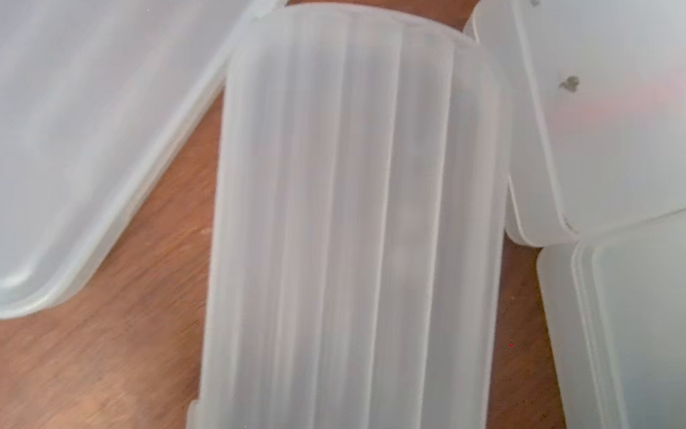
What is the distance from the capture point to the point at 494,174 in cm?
12.0

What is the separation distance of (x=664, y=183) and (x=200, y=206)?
130mm

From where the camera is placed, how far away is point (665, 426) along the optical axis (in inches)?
4.92

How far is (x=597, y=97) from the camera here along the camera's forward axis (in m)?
0.131

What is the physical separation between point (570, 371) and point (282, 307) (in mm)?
90

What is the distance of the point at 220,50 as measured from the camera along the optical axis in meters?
0.127

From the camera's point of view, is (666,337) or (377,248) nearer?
(377,248)

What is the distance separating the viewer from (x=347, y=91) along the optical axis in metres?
0.112

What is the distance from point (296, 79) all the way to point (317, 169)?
20 mm

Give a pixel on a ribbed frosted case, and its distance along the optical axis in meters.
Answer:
[342, 334], 0.106 meters

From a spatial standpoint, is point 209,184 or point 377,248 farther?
point 209,184

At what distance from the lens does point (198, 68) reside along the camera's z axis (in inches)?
4.99

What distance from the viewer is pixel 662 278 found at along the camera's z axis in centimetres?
13.2

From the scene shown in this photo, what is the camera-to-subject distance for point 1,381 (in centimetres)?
11.7

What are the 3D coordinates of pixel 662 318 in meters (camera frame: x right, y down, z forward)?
(0.090, 0.028, 0.131)

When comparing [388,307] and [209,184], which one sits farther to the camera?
[209,184]

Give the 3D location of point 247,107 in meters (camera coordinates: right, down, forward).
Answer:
(-0.022, -0.022, 0.112)

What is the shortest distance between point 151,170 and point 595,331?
12.5cm
